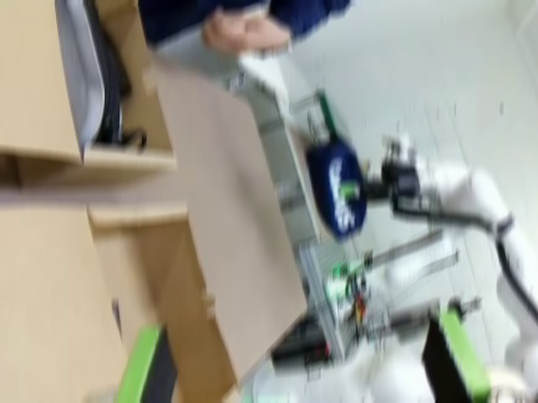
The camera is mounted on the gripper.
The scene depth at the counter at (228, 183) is 92.3 cm.
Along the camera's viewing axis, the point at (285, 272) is 110.3 cm out.
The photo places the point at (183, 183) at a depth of 73.6 cm.
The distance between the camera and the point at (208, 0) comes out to 77.0 cm.
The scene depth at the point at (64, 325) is 28.1 cm.
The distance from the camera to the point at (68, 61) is 38.7 cm.
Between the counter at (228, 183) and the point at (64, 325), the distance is 65.6 cm.
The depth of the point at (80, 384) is 27.1 cm.
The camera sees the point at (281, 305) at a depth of 101.1 cm.
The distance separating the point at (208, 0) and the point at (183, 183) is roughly 34.2 cm.
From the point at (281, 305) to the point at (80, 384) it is 76.5 cm.
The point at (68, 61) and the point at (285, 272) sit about 81.3 cm from each other.
